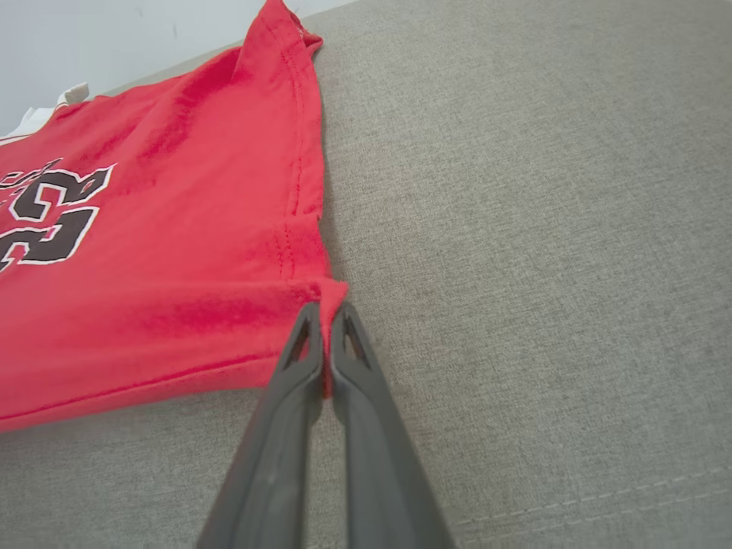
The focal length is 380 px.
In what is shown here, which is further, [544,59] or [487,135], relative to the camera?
[544,59]

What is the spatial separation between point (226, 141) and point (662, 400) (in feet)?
0.84

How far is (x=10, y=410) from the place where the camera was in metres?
0.14

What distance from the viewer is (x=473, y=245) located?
17.1 centimetres

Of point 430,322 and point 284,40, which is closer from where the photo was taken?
point 430,322

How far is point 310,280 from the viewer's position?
150 millimetres

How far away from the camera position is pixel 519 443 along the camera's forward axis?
130 mm

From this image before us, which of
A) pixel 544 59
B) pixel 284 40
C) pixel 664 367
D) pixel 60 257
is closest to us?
pixel 664 367

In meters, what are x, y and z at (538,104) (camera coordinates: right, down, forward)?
(0.094, -0.093, 0.216)

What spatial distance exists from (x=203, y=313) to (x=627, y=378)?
0.16m

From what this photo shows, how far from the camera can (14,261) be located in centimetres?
21.0

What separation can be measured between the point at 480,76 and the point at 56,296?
0.27 metres

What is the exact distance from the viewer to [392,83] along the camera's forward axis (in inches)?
9.95

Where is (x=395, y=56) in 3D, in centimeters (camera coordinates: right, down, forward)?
(2.0, -15.3, 27.6)

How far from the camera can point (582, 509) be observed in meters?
0.12

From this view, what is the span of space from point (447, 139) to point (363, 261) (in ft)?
0.28

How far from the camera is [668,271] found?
150 mm

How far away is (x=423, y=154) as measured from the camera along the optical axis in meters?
0.21

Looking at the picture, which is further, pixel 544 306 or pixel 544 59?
pixel 544 59

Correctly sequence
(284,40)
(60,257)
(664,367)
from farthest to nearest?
(284,40) → (60,257) → (664,367)

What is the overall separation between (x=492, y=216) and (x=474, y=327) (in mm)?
56

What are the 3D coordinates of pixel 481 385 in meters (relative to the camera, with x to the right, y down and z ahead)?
(0.043, 0.042, 0.141)

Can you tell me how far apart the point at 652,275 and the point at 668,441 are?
0.06m
